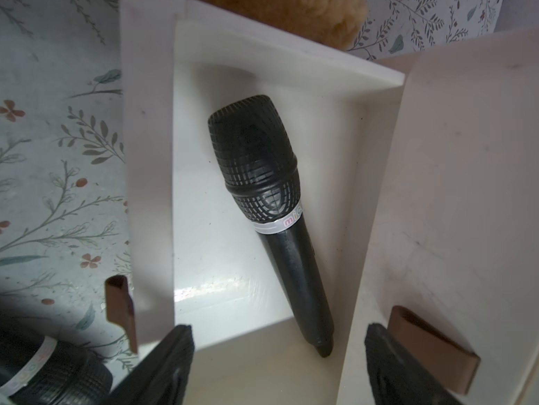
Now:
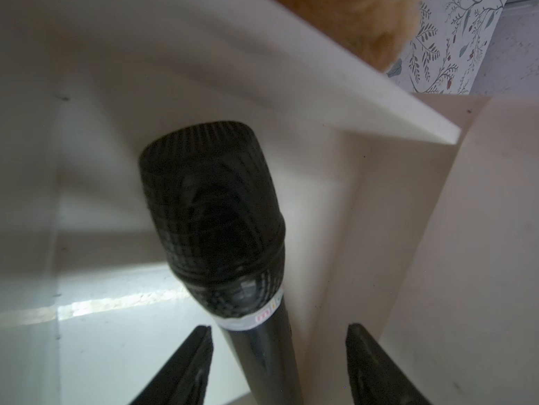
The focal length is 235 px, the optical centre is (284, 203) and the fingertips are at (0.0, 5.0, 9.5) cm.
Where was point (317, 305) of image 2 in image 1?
[338, 248]
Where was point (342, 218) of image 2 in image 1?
[349, 166]
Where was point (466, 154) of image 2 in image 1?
[409, 90]
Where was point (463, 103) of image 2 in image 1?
[410, 57]
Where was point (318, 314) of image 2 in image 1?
[340, 257]
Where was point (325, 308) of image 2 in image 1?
[344, 251]
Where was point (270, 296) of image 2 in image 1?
[292, 205]
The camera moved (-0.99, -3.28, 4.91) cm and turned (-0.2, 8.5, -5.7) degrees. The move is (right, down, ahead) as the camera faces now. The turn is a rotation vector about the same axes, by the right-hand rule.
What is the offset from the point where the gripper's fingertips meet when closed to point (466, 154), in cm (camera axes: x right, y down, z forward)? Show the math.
Same point in image 1: (409, 90)
Lens distortion: small
Corrected for the turn = (409, 90) rotated by (0.2, -8.5, 5.7) degrees = (377, 107)
Disparity in x = 377 - 466 = -89 px
Pixels from centre = 377 - 284 = 93 px
Depth = (focal length * move right - pixels from centre * move ahead) / disparity = (235 * (-0.99) - 93 * 4.91) / (-89) = (-232.65 - 456.63) / (-89) = -689.28 / (-89) = 7.7 cm
Right of the camera = (x - centre x) * depth / focal length = (466 - 284) * 7.7 / 235 = 6.0 cm
Down from the camera = (y - centre y) * depth / focal length = (154 - 203) * 7.7 / 235 = -1.6 cm
From the fingertips = (right, down, depth) - fingertips = (6.0, -1.6, 7.7) - (0.0, 5.0, 9.5) = (6.0, -6.6, -1.8) cm
Between the fingers? no
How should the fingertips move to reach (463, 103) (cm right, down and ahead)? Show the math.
Same point in image 1: (410, 57)
Lens distortion: small
Corrected for the turn = (410, 57) rotated by (0.2, -8.5, 5.7) degrees = (381, 77)
Disparity in x = 381 - 463 = -82 px
Pixels from centre = 381 - 284 = 97 px
Depth = (focal length * move right - pixels from centre * move ahead) / disparity = (235 * (-0.99) - 97 * 4.91) / (-82) = (-232.65 - 476.27) / (-82) = -708.92 / (-82) = 8.6 cm
Right of the camera ≈ 6.6 cm
Down from the camera ≈ -3.5 cm
From the fingertips = (right, down, depth) - fingertips = (6.6, -3.5, 8.6) - (0.0, 5.0, 9.5) = (6.6, -8.5, -0.9) cm
Between the fingers? no
